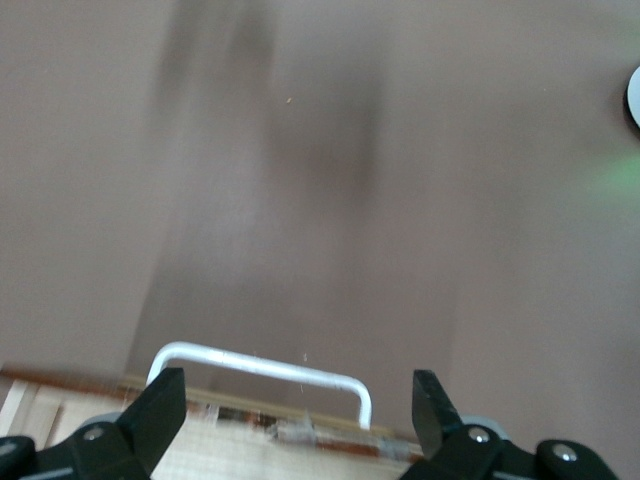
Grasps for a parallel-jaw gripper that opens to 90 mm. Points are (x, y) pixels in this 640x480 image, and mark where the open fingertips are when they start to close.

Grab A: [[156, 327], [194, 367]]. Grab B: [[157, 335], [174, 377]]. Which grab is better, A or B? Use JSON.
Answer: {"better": "B", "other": "slips"}

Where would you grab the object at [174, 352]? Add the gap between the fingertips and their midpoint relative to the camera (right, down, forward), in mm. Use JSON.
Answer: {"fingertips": [[156, 341], [174, 369]], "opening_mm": 35, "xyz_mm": [-166, 118, 407]}

